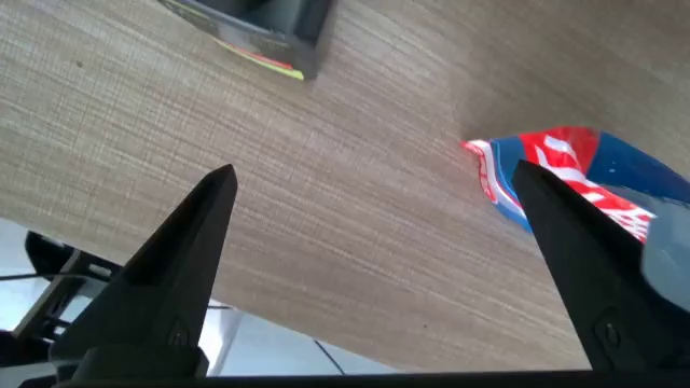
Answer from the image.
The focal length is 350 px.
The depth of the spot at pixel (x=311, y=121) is 22.1 cm.
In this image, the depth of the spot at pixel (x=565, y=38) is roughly 23.1 cm.
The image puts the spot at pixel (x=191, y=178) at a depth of 21.8 cm.
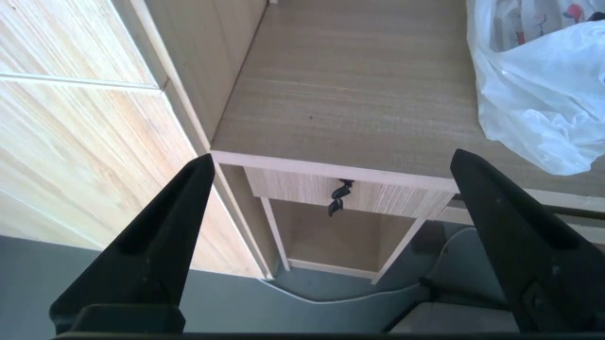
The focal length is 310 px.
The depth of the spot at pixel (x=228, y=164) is 43.3 cm.
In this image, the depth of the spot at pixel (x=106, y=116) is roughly 32.6 cm.
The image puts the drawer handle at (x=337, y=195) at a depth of 40.4 cm.
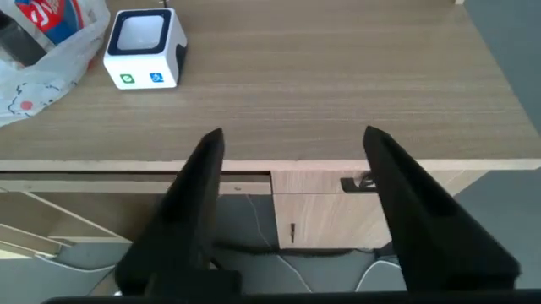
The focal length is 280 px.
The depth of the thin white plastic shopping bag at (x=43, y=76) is 39.5 cm.
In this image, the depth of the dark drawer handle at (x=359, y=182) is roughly 43.6 cm.
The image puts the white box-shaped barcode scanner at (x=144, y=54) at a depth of 39.5 cm.
